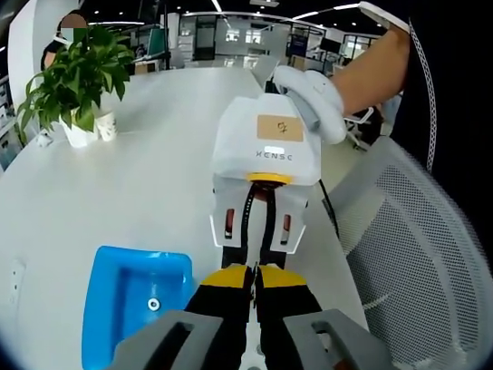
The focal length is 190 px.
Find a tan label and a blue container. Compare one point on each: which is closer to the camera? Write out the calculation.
Tan label: at (279, 128), depth ~ 10.2 cm
Blue container: at (132, 282), depth ~ 18.4 cm
Compare the depths: 10.2 < 18.4
Closer to the camera: tan label
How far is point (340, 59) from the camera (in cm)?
415.6
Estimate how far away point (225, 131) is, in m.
0.111
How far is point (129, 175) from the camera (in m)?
0.333
